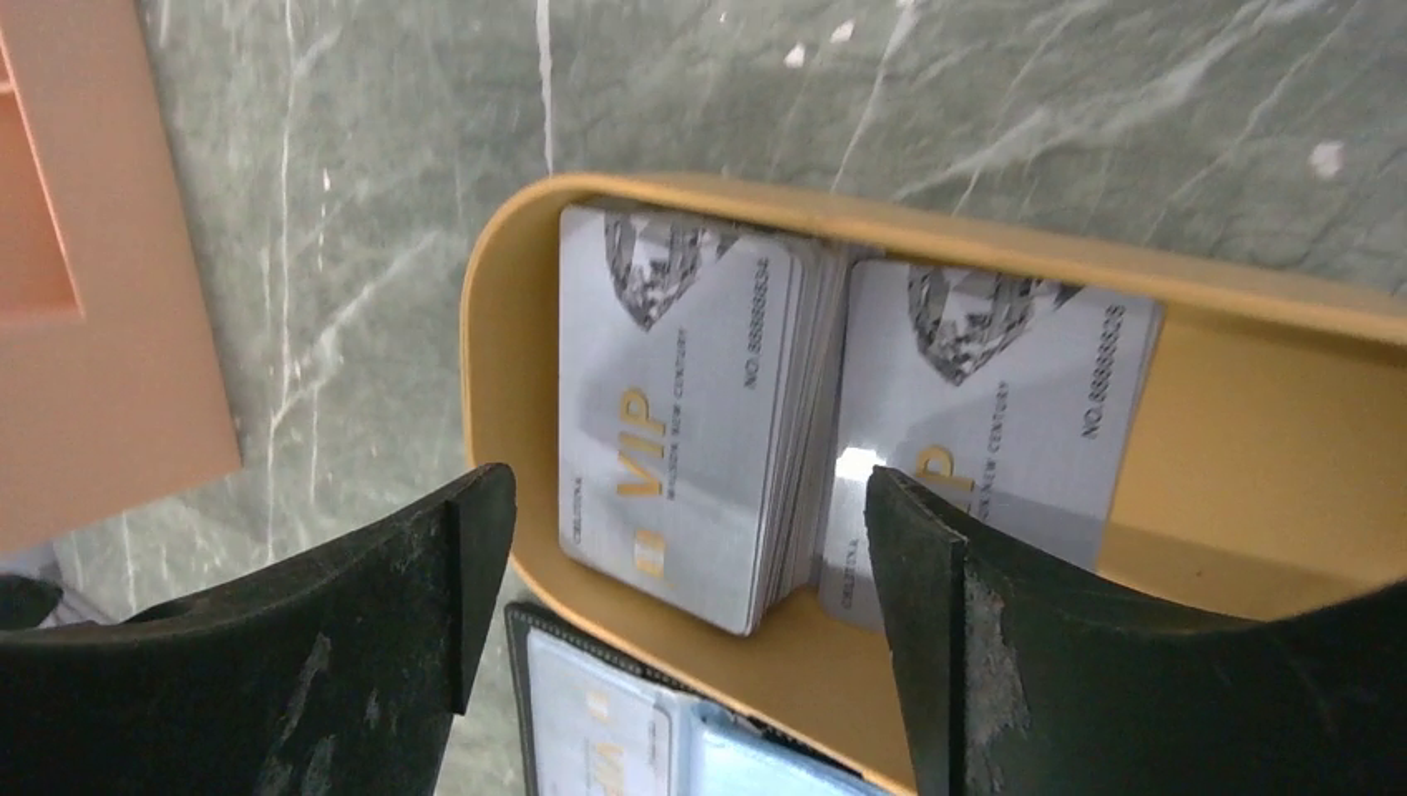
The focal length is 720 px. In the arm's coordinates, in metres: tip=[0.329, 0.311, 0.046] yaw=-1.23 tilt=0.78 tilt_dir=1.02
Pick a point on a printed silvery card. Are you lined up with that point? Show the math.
Printed silvery card: pixel (994, 357)
Going straight down, the gripper lands at: (697, 479)
Offset right in the picture ≈ 0.051 m
Offset up in the picture ≈ 0.028 m
Picture right, in the arm's axes = (cos(yaw), sin(yaw)) = (cos(-1.23), sin(-1.23)) = (0.334, -0.942)
Picture up, in the arm's axes = (-sin(yaw), cos(yaw)) = (0.942, 0.334)
Move = offset right * picture right + offset up * picture up = 0.051 * (0.334, -0.942) + 0.028 * (0.942, 0.334) = (0.043, -0.039) m
Goal = tip + move = (0.329, 0.311) + (0.043, -0.039) = (0.372, 0.272) m
Distance to move = sqrt(0.043^2 + (-0.039)^2) = 0.058 m
Lined up (within 0.02 m)? 0.058 >= 0.02, so no
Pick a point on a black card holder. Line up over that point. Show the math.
Black card holder: pixel (520, 626)
Going straight down, the gripper lands at: (697, 479)
Offset right in the picture ≈ -0.091 m
Offset up in the picture ≈ -0.084 m
Picture right, in the arm's axes = (cos(yaw), sin(yaw)) = (cos(-1.23), sin(-1.23)) = (0.334, -0.942)
Picture up, in the arm's axes = (-sin(yaw), cos(yaw)) = (0.942, 0.334)
Move = offset right * picture right + offset up * picture up = -0.091 * (0.334, -0.942) + (-0.084) * (0.942, 0.334) = (-0.110, 0.058) m
Goal = tip + move = (0.329, 0.311) + (-0.110, 0.058) = (0.219, 0.369) m
Distance to move = sqrt((-0.110)^2 + 0.058^2) = 0.124 m
Already lined up (within 0.02 m)? 0.124 >= 0.02, so no
